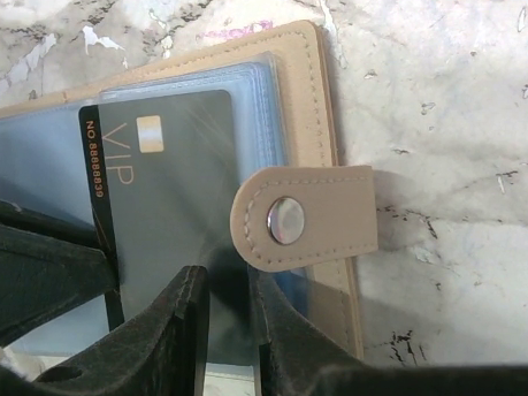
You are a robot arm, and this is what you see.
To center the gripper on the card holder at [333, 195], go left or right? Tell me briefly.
Going by the photo, right.
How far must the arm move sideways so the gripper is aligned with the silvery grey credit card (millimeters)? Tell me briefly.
That's 21 millimetres left.
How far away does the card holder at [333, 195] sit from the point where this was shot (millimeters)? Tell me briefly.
Maybe 111 millimetres.
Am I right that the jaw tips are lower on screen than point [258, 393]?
No.
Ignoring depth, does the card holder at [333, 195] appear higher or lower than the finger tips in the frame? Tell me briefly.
The card holder at [333, 195] is higher in the frame.
